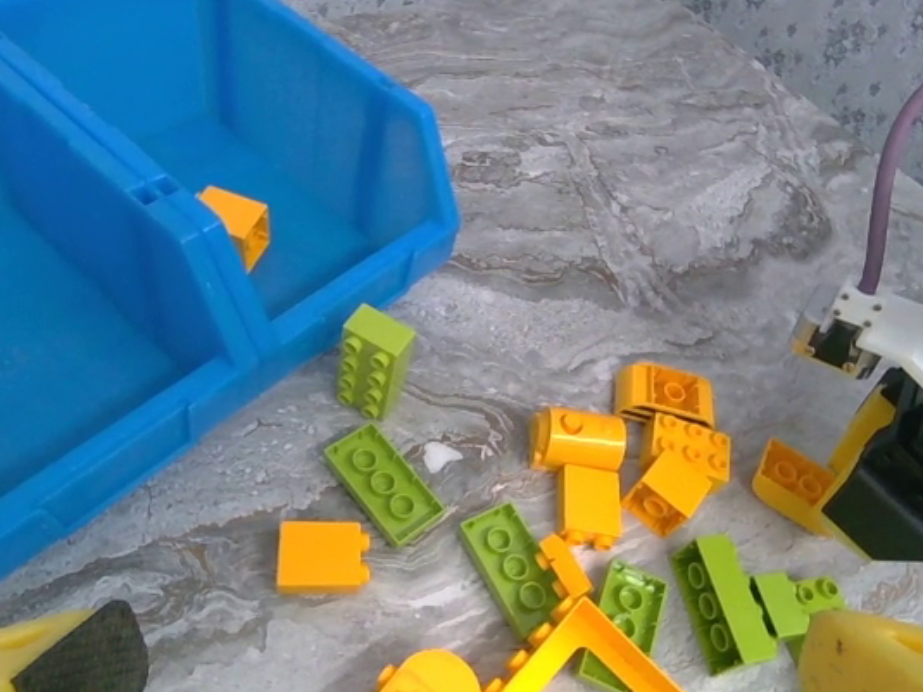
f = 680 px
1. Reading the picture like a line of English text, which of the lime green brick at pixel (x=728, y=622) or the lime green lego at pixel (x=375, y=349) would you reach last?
The lime green brick
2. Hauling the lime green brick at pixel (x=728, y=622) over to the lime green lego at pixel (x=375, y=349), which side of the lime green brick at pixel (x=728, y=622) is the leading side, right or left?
Left
